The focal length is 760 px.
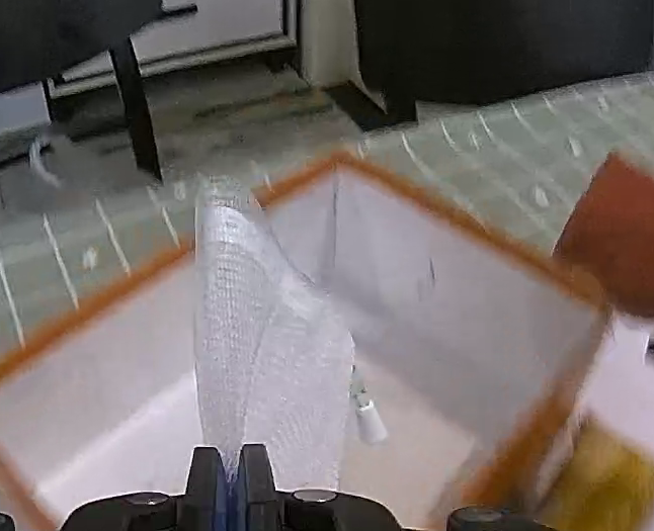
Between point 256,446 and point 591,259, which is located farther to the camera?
point 591,259

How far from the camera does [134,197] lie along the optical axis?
632 mm

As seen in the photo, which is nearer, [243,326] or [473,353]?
[243,326]

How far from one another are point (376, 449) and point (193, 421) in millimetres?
115

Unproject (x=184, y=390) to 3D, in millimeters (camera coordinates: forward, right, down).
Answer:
(479, -91, 81)

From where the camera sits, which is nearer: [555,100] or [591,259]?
[591,259]

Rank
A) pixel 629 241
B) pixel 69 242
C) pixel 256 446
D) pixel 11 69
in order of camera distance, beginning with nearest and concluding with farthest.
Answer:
pixel 256 446, pixel 629 241, pixel 69 242, pixel 11 69

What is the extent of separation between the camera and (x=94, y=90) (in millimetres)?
2126

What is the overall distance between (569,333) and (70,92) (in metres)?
1.93

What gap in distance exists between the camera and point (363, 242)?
20.69 inches

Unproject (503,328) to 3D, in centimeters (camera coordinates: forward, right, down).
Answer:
(47.4, 11.3, 3.9)

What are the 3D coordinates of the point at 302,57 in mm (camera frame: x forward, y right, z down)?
(2276, -68, -642)

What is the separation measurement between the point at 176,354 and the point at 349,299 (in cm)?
14.3

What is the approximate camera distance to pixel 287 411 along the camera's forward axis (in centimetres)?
15.0

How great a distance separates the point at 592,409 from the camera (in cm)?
48.9

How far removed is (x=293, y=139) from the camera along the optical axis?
2.07 m

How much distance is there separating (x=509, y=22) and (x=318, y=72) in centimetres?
148.2

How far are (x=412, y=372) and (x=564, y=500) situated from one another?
141 mm

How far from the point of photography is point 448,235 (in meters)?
0.47

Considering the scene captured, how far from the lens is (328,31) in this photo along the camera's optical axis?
2189mm

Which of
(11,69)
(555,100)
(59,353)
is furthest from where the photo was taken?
(11,69)

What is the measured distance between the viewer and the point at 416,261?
50.0 cm

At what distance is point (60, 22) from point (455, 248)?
66.7 centimetres
